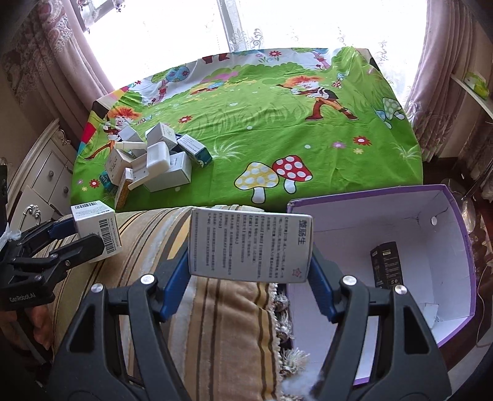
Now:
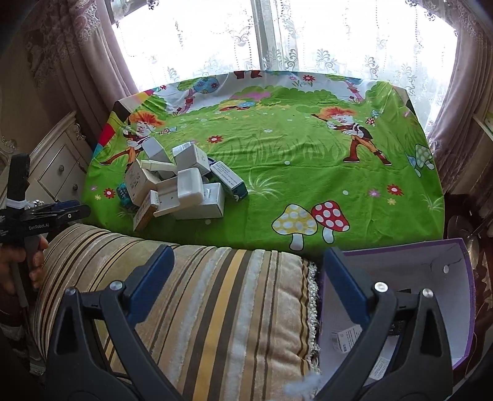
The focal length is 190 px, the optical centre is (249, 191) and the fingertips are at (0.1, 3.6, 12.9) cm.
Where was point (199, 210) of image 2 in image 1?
[167, 178]
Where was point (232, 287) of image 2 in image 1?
[186, 234]
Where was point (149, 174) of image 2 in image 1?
[124, 155]
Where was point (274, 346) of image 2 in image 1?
[224, 289]
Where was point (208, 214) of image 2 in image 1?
[177, 181]
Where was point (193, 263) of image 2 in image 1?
[156, 220]
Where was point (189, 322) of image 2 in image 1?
[146, 268]
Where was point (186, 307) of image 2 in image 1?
[145, 255]
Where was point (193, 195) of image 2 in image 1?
[159, 163]
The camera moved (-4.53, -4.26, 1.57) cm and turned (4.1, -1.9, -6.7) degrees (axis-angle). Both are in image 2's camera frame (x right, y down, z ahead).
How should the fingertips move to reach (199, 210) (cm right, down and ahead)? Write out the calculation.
Same point in image 1: (167, 178)
Lens distortion: too large to triangulate
Depth ~ 27.6 cm
Right of the camera ~ -7.5 cm
Down from the camera ~ 2.9 cm
Offset = (right, down, depth) - fingertips = (-7.5, 2.9, 27.6) - (0.1, 3.6, 12.9) = (-7.6, -0.7, 14.7) cm
Would closing now pinch that exact spot? no
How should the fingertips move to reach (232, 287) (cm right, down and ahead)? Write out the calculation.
Same point in image 1: (186, 234)
Lens distortion: too large to triangulate
Depth ~ 16.1 cm
Right of the camera ~ -1.6 cm
Down from the camera ~ 9.0 cm
Offset = (right, down, depth) - fingertips = (-1.6, 9.0, 16.1) - (0.1, 3.6, 12.9) = (-1.7, 5.4, 3.2) cm
Would closing now pinch that exact spot? no
